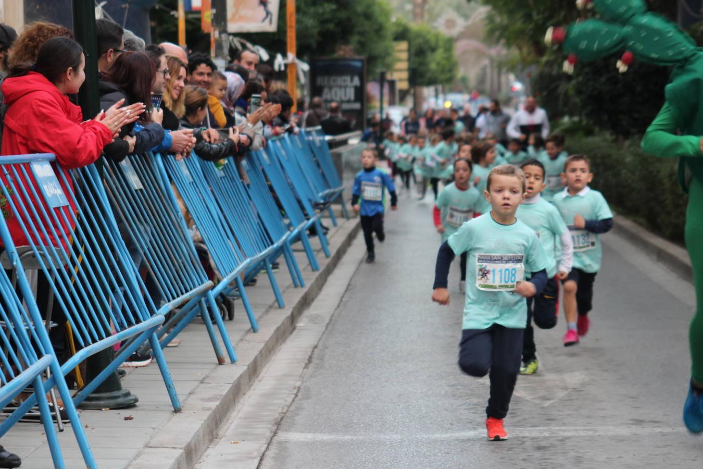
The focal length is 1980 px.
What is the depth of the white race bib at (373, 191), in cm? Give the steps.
Edges: (361, 191), (382, 191)
Actual size: about 25.9 cm
Size in the image = 382 - 361 = 21 px
Distance = focal length * actual size / size in the image = 1980 * 25.9 / 21 = 2442.0 cm
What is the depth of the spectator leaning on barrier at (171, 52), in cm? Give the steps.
Edges: (158, 44), (188, 60)
Actual size: about 25.0 cm
Size in the image = sqrt((188 - 158)^2 + (60 - 44)^2) = 34 px
Distance = focal length * actual size / size in the image = 1980 * 25.0 / 34 = 1455.9 cm
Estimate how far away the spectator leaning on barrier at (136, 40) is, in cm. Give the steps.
Edges: (128, 30), (128, 50)
Actual size: about 14.7 cm
Size in the image = 50 - 30 = 20 px
Distance = focal length * actual size / size in the image = 1980 * 14.7 / 20 = 1455.3 cm
